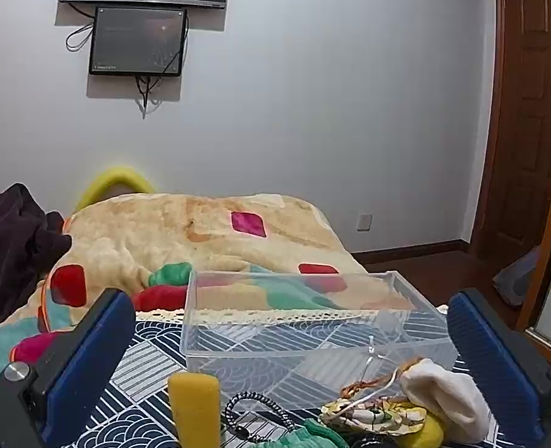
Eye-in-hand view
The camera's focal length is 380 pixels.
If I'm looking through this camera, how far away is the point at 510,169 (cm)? 194.7 cm
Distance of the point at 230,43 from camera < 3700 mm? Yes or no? yes
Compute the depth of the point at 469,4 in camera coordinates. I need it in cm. 185.6 cm
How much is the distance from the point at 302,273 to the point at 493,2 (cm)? 231.4 cm
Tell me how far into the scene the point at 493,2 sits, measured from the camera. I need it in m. 1.849 m
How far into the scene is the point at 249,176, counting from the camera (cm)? 175.0 cm
